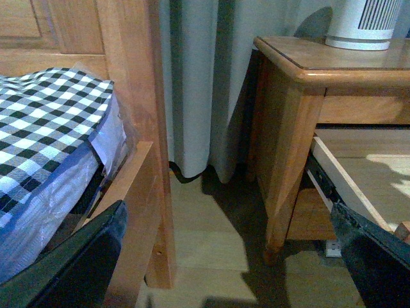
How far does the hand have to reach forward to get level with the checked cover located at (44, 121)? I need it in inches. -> Estimated 5.8 inches.
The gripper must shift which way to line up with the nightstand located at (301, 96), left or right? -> Right for the nightstand located at (301, 96).
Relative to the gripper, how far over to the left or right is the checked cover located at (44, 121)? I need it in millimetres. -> 160 millimetres left to line up with the checked cover located at (44, 121).
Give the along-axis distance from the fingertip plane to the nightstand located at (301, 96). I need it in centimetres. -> Around 31.1 centimetres to go.
